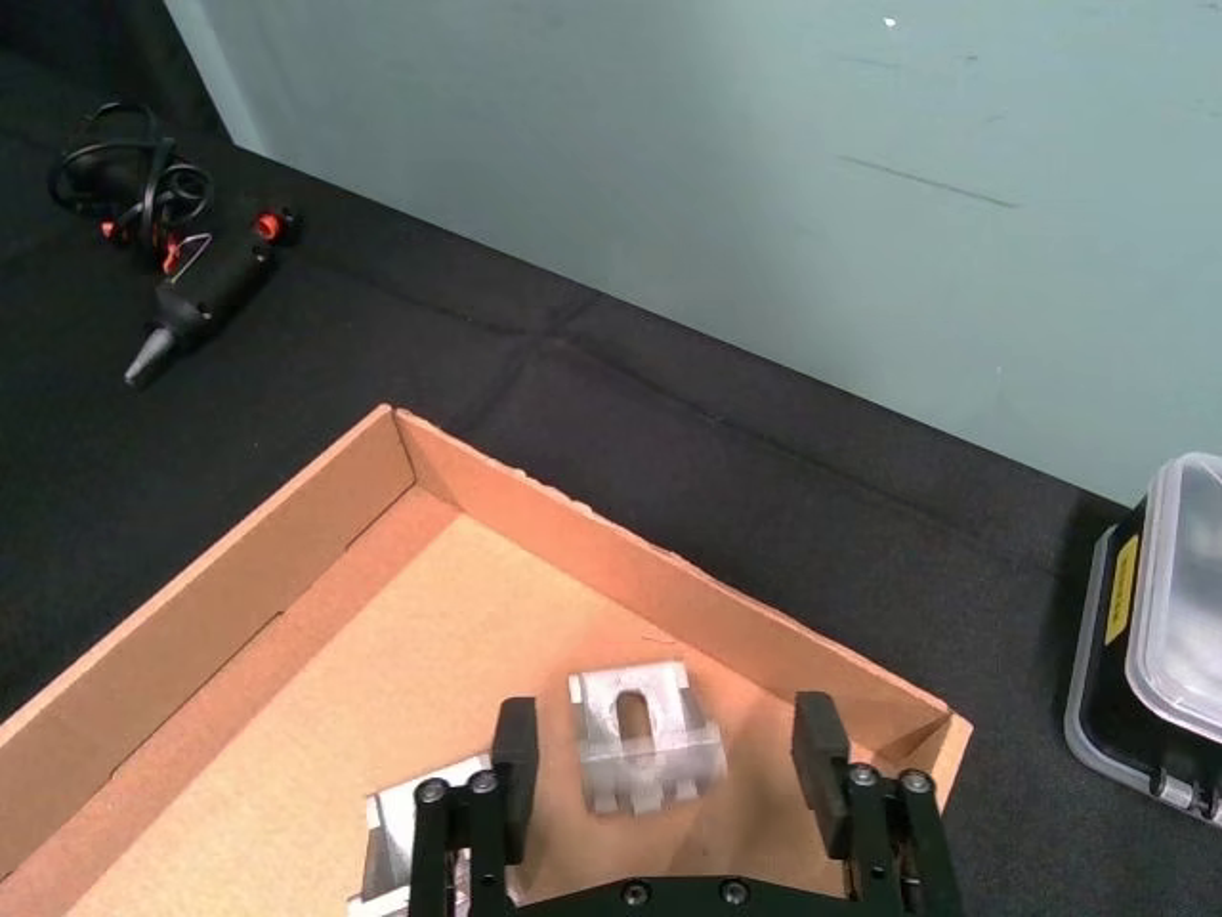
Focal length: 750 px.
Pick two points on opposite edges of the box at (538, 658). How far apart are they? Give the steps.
Real span: about 21.1 cm
Edges: (76, 663), (857, 656)
Apparent span = sqrt((857 - 76)^2 + (663 - 656)^2) = 781 px
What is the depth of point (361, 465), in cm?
25.6
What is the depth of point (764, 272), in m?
0.632
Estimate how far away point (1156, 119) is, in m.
0.409
